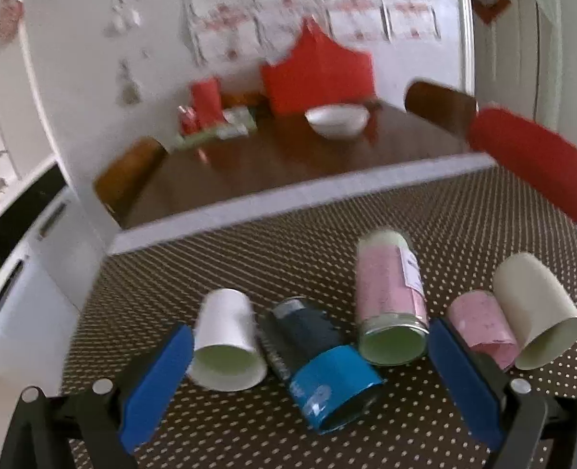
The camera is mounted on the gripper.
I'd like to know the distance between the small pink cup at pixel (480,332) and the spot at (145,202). Roughly 64.5 centimetres.
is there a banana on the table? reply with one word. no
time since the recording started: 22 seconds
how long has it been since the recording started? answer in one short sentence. it's been 22 seconds since the recording started.
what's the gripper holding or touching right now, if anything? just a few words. nothing, it's empty
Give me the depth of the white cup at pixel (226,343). About 21.4 centimetres.
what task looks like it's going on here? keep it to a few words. picking up or arranging cups
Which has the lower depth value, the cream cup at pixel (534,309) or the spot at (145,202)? Going with the cream cup at pixel (534,309).
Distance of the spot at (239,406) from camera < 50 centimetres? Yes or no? Yes
